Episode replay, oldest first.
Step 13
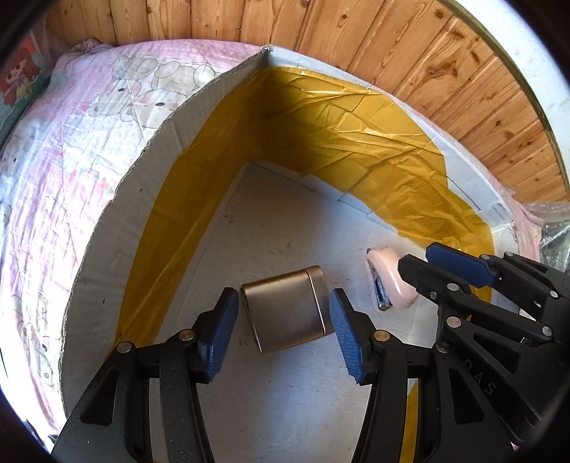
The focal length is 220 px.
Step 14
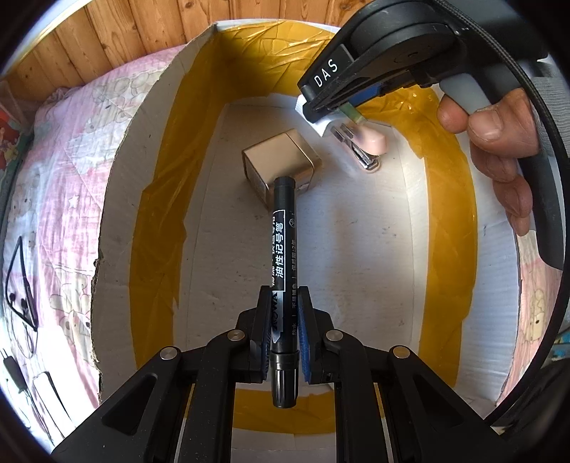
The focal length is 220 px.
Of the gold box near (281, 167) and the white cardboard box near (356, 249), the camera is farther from the white cardboard box.
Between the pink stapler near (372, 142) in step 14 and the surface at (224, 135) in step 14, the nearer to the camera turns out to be the pink stapler near (372, 142) in step 14.
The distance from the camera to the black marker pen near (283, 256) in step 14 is 11.6 centimetres.
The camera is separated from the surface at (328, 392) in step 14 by 14.6 centimetres.
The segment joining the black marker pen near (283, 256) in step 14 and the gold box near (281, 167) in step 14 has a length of 7.6 centimetres.
